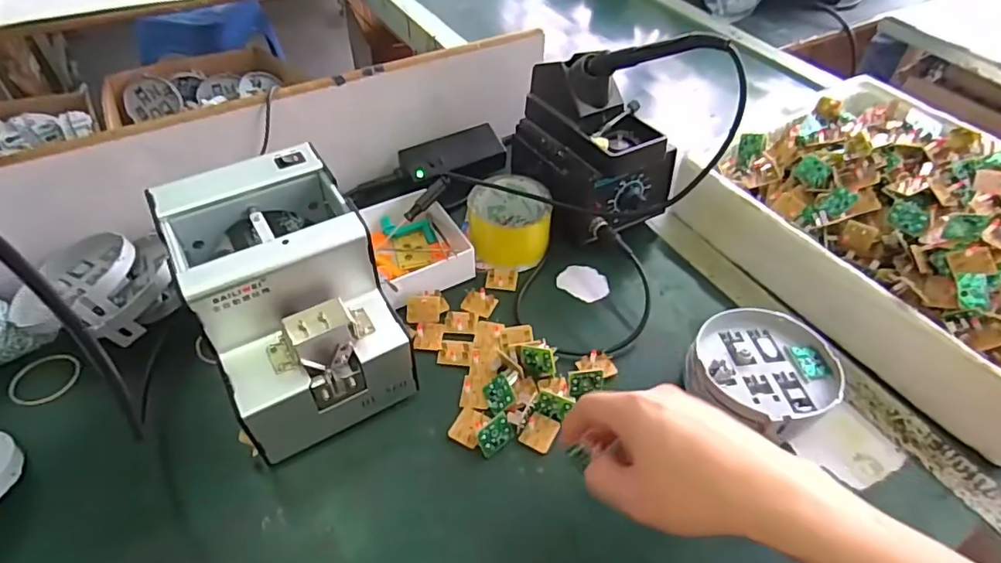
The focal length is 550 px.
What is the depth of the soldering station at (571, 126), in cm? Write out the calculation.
Edges: (534, 66), (653, 206)
True span ~ 18.9 cm
Apparent span = sqrt((653 - 534)**2 + (206 - 66)**2) = 184 px
Depth = focal length * true span / apparent span = 550 * 18.9 / 184 = 56.5 cm
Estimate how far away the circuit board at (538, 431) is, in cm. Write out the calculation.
Edges: (547, 417), (530, 449)
True span ~ 2.9 cm
Apparent span = sqrt((547 - 530)**2 + (449 - 417)**2) = 36 px
Depth = focal length * true span / apparent span = 550 * 2.9 / 36 = 44.3 cm
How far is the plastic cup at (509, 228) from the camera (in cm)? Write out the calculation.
Edges: (509, 173), (509, 269)
True span ~ 9.7 cm
Apparent span = 269 - 173 = 96 px
Depth = focal length * true span / apparent span = 550 * 9.7 / 96 = 55.6 cm
